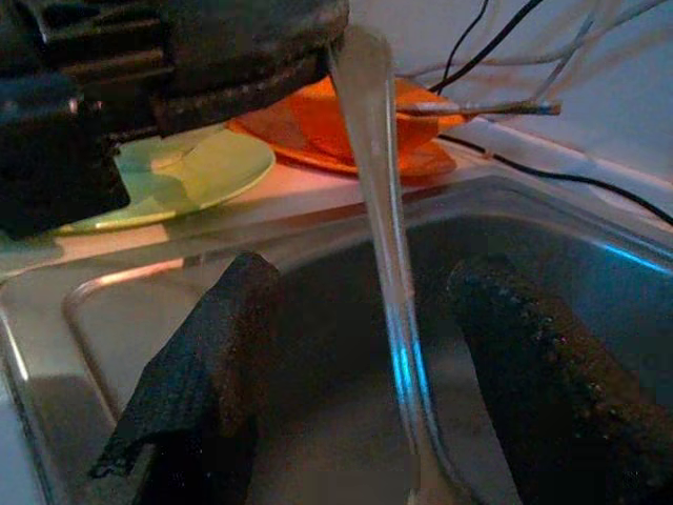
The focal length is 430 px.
| the spot at pixel (276, 46) camera distance | 11.2 cm |
| farthest of the spot at pixel (597, 351) and the spot at pixel (175, 286) | the spot at pixel (175, 286) |
| the spot at pixel (251, 417) distance to camera | 7.5 cm |
| farthest of the spot at pixel (614, 413) and the spot at pixel (310, 20) | the spot at pixel (310, 20) |
| Distance (the spot at pixel (175, 286), the spot at pixel (614, 413)) | 17.9 cm |
| Distance (the spot at pixel (276, 46), the spot at pixel (310, 20)) | 1.3 cm |
| est. distance the spot at pixel (251, 417) to the spot at pixel (23, 154) | 6.7 cm |
